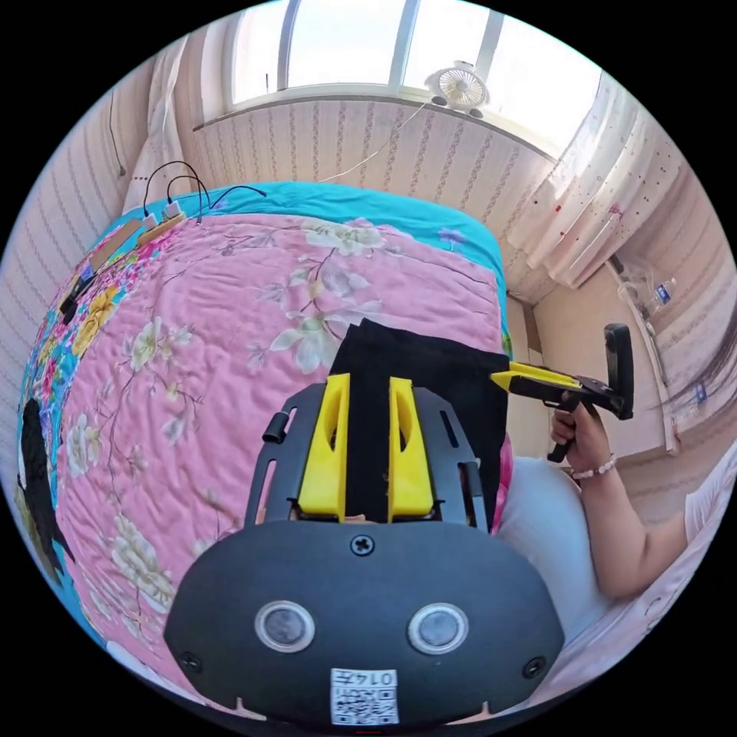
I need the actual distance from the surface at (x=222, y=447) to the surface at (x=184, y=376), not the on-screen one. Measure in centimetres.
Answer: Around 13.5 centimetres.
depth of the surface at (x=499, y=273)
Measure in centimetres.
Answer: Around 43.8 centimetres.
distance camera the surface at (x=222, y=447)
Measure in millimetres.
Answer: Around 227 millimetres.
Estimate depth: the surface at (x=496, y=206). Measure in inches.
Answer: Around 32.1 inches.
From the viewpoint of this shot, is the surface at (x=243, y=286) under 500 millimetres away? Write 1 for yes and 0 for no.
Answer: 1
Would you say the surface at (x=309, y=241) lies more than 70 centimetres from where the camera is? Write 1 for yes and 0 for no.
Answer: 0
